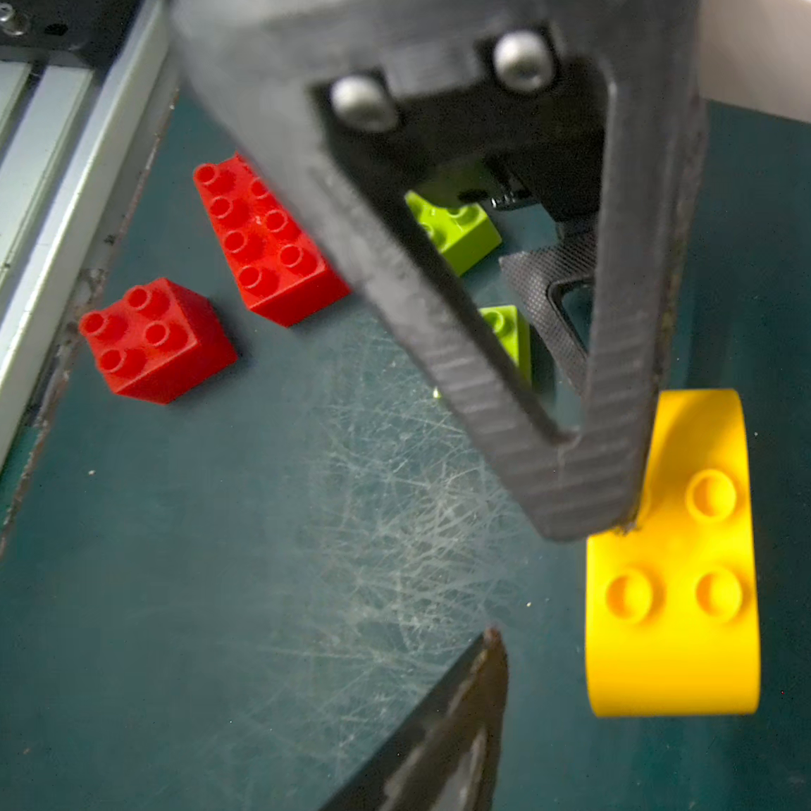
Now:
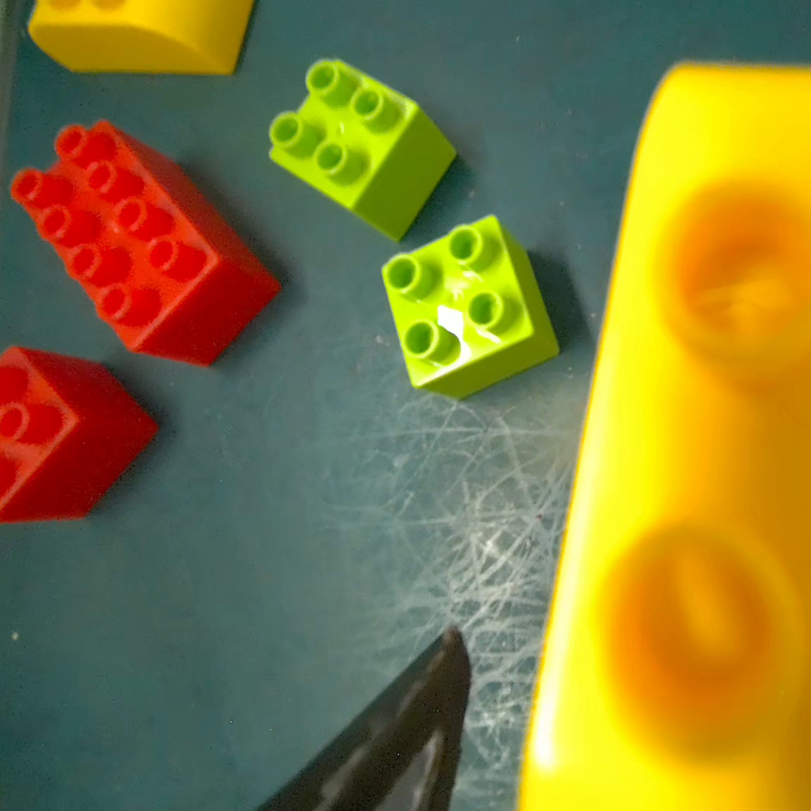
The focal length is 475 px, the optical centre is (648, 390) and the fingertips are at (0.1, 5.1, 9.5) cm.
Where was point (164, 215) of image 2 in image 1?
[296, 228]
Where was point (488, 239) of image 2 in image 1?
[507, 320]
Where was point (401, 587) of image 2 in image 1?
[382, 520]
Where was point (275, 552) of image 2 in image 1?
[300, 470]
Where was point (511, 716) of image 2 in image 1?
[431, 624]
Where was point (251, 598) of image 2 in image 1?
[273, 496]
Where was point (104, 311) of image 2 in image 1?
[240, 279]
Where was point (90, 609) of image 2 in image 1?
[152, 468]
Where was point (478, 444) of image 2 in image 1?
[460, 442]
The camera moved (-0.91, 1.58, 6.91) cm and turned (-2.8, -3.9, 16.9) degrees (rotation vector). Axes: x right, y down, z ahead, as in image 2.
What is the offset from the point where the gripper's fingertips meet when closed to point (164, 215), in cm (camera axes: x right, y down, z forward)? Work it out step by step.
In image 1: (296, 228)
Lens distortion: small
Without the rotation = (296, 228) rotated by (2.8, 3.9, -16.9) degrees = (306, 312)
Disparity in x = 306 - 164 = 142 px
Pixels from centre = 306 - 648 = -342 px
Depth = (focal length * move right - pixels from centre * move ahead) / disparity = (475 * (-0.91) - (-342) * 6.91) / 142 = (-432.25 - (-2363.22)) / 142 = 1930.97 / 142 = 13.6 cm
Right of the camera ~ -14.0 cm
Down from the camera ~ -4.7 cm
From the fingertips = (right, down, depth) - fingertips = (-14.0, -4.7, 13.6) - (0.1, 5.1, 9.5) = (-14.1, -9.8, 4.1) cm
If I closed now, would that point be between the fingertips? no
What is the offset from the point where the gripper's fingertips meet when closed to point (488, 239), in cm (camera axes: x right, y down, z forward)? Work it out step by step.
In image 1: (507, 320)
Lens distortion: small
Without the rotation = (507, 320) rotated by (2.8, 3.9, -16.9) degrees = (523, 337)
Disparity in y = 337 - 239 = 98 px
Pixels from centre = 337 - 390 = -53 px
Depth = (focal length * move down - pixels from centre * move ahead) / disparity = (475 * 1.58 - (-53) * 6.91) / 98 = (750.5 - (-366.23)) / 98 = 1116.73 / 98 = 11.4 cm
Right of the camera ~ -3.9 cm
Down from the camera ~ -3.4 cm
From the fingertips = (right, down, depth) - fingertips = (-3.9, -3.4, 11.4) - (0.1, 5.1, 9.5) = (-4.0, -8.5, 1.9) cm
If I closed now, would that point be between the fingertips? no
